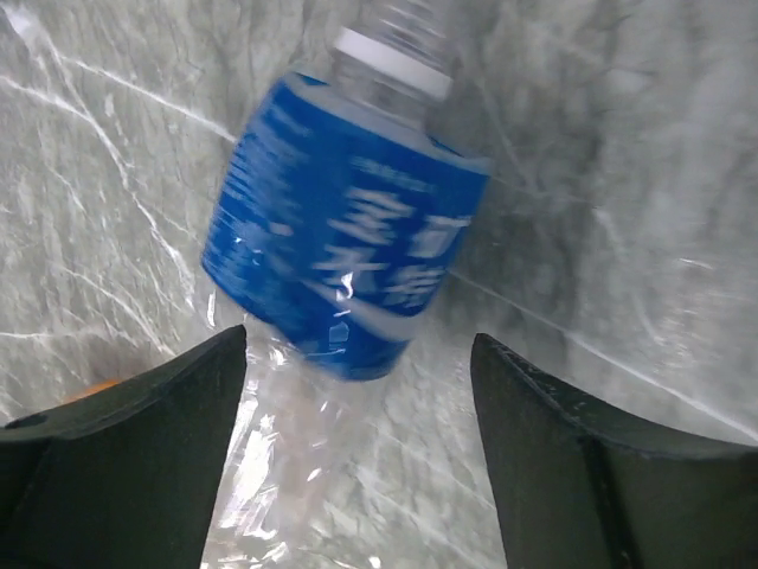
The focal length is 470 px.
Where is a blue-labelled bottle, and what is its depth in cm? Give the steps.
Location: (346, 210)
Endpoints: (250, 121), (465, 228)
Size in pixels = sqrt((465 - 250)^2 + (228 - 121)^2) = 240 px
True size ≈ 6.0 cm
Depth = focal length * true size / size in pixels = 470 * 6.0 / 240 = 11.8 cm
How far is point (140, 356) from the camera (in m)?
0.228
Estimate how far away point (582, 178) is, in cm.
13.8
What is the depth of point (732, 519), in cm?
4.5
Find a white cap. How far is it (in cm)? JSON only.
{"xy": [380, 56], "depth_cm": 10.9}
